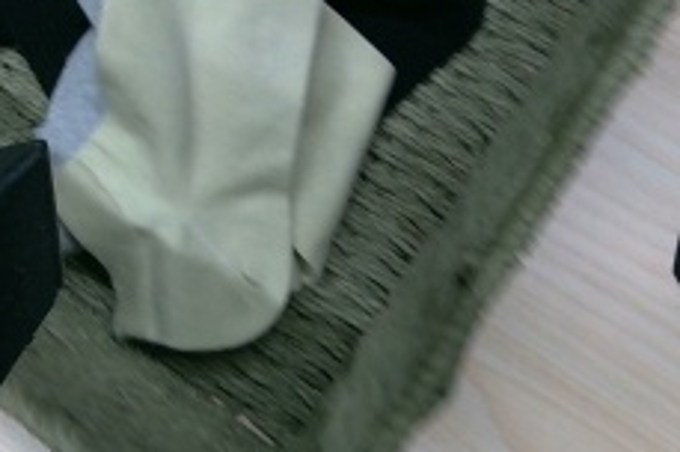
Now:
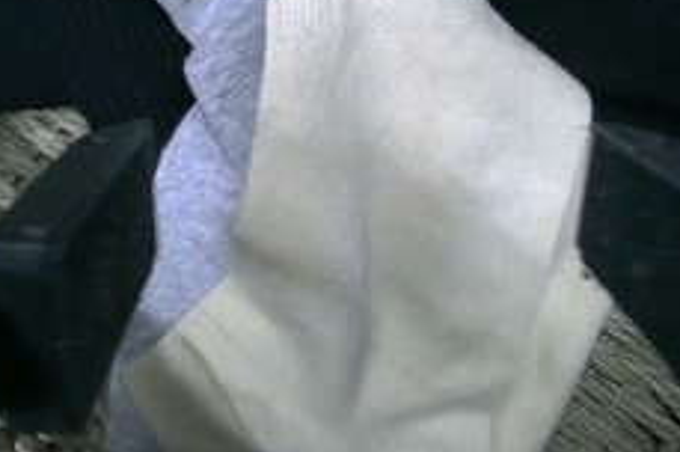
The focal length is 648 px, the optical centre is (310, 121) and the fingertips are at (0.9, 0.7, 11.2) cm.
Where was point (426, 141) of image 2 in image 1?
[215, 11]
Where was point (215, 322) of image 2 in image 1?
[99, 147]
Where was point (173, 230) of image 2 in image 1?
[71, 94]
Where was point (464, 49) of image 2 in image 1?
out of view
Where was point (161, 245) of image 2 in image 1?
[64, 105]
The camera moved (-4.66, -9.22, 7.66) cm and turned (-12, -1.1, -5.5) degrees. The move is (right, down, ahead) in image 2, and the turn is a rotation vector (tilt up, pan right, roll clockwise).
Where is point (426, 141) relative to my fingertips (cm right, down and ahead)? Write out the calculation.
Same point in image 1: (215, 11)
Lens distortion: small
Without the rotation = (215, 11) rotated by (12, 1.1, 5.5) degrees = (241, -144)
Disparity in y = -144 - 141 = -285 px
Pixels from centre = -144 - 121 = -265 px
Depth = (focal length · move down - pixels from centre · move ahead) / disparity = (648 · (-9.22) - (-265) · 7.66) / (-285) = (-5974.56 - (-2029.9)) / (-285) = -3944.66 / (-285) = 13.8 cm
Right of the camera = (x - centre x) · depth / focal length = (426 - 310) · 13.8 / 648 = 2.5 cm
Down from the camera = (y - centre y) · depth / focal length = (141 - 121) · 13.8 / 648 = 0.4 cm
From the fingertips = (right, down, depth) - fingertips = (2.5, 0.4, 13.8) - (0.9, 0.7, 11.2) = (1.6, -0.3, 2.6) cm
If I closed now, would that point be between the fingertips? no
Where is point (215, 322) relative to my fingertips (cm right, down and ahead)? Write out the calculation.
Same point in image 1: (99, 147)
Lens distortion: small
Without the rotation = (99, 147) rotated by (12, 1.1, 5.5) degrees = (114, -9)
Disparity in y = -9 - 322 = -331 px
Pixels from centre = -9 - 121 = -130 px
Depth = (focal length · move down - pixels from centre · move ahead) / disparity = (648 · (-9.22) - (-130) · 7.66) / (-331) = (-5974.56 - (-995.8)) / (-331) = -4978.76 / (-331) = 15.0 cm
Right of the camera = (x - centre x) · depth / focal length = (215 - 310) · 15.0 / 648 = -2.2 cm
Down from the camera = (y - centre y) · depth / focal length = (322 - 121) · 15.0 / 648 = 4.7 cm
From the fingertips = (right, down, depth) - fingertips = (-2.2, 4.7, 15.0) - (0.9, 0.7, 11.2) = (-3.1, 4.0, 3.8) cm
If I closed now, would that point be between the fingertips? no
